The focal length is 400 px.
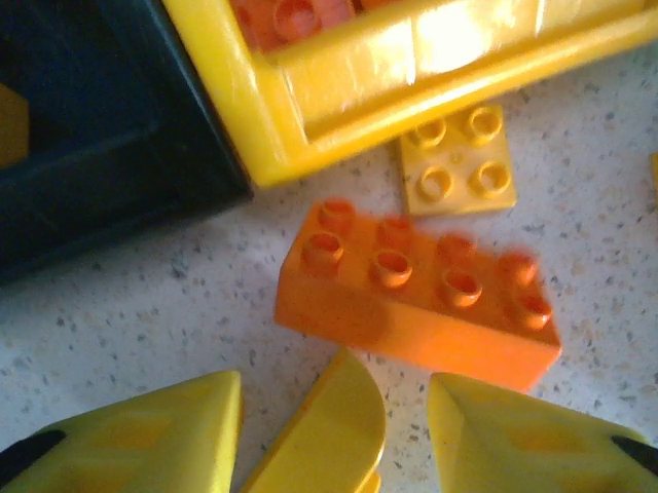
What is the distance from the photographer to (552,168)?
0.125 m

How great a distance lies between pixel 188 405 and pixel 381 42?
0.082 meters

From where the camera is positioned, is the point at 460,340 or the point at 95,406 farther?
the point at 95,406

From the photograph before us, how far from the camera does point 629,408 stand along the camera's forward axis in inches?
4.54

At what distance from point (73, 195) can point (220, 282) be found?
0.048 meters

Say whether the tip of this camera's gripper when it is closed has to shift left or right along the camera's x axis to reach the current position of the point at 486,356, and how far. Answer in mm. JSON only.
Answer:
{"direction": "right", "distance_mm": 34}

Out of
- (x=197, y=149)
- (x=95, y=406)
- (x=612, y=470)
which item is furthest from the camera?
(x=95, y=406)

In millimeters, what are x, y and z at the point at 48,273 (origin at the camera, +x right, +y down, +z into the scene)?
(-69, 7, 98)

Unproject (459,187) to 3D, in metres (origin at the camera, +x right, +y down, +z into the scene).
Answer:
(0.037, -0.017, 0.115)

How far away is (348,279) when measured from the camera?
0.299 ft

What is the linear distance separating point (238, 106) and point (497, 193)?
0.074 meters

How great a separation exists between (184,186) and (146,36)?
3.1cm

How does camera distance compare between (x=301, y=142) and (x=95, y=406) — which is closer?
(x=301, y=142)

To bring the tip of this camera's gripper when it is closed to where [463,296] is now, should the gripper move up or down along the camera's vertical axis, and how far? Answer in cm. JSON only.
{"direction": "up", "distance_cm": 2.3}

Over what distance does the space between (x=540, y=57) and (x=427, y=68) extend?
0.028 meters

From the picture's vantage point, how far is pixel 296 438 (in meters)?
0.087

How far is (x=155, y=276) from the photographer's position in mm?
124

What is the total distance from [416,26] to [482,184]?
0.047 meters

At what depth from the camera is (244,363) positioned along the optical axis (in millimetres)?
120

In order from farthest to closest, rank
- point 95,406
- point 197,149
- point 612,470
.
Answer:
point 95,406
point 197,149
point 612,470

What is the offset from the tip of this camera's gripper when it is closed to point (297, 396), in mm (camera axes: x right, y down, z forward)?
(-11, 10, 25)

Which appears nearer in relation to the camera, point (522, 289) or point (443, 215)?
point (522, 289)

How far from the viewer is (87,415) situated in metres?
0.069

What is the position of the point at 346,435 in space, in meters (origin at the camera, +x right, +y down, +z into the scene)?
(0.004, 0.041, 0.087)

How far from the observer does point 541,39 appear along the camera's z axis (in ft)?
0.304

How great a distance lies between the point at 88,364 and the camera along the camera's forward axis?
0.398 ft

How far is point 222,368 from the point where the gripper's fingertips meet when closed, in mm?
43
